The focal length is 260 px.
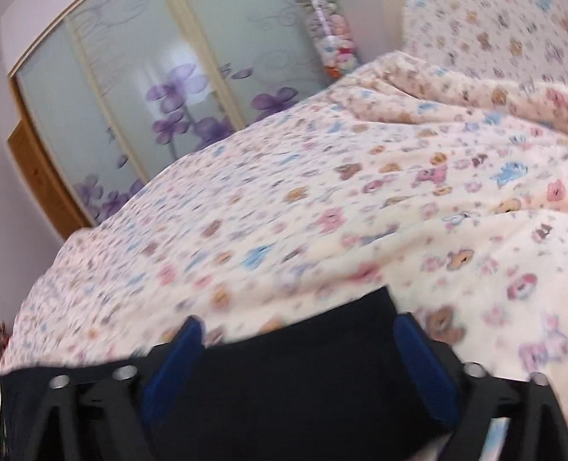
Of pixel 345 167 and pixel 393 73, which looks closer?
pixel 345 167

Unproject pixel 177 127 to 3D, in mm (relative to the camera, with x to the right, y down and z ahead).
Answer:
(-815, -782, 1783)

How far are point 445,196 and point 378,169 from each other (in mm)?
127

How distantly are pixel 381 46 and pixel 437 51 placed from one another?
83.5cm

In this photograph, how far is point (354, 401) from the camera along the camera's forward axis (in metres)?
0.14

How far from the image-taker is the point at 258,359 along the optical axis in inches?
7.98

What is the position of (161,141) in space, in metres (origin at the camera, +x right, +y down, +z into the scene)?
(-0.949, -0.690, 1.811)

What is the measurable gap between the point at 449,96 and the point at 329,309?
49.9 centimetres

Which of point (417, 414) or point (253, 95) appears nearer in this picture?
point (417, 414)

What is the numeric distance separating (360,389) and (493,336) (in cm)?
9.8

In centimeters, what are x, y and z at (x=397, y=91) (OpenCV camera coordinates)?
(28.2, -35.9, 56.3)

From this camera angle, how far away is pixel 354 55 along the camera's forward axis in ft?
4.64

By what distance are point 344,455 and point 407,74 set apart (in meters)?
0.74

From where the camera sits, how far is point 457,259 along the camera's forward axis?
182 mm

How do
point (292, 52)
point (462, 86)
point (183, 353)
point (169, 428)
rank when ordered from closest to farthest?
point (183, 353), point (169, 428), point (462, 86), point (292, 52)

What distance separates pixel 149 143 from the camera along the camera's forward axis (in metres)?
1.79

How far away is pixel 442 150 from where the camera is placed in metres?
0.30

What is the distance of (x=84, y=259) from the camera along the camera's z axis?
0.75 metres

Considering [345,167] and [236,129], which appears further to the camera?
[236,129]

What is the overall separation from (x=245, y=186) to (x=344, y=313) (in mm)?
382

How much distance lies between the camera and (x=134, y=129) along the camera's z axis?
67.47 inches

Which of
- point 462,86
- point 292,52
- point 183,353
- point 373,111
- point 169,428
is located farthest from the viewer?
point 292,52

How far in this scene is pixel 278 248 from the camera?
309mm
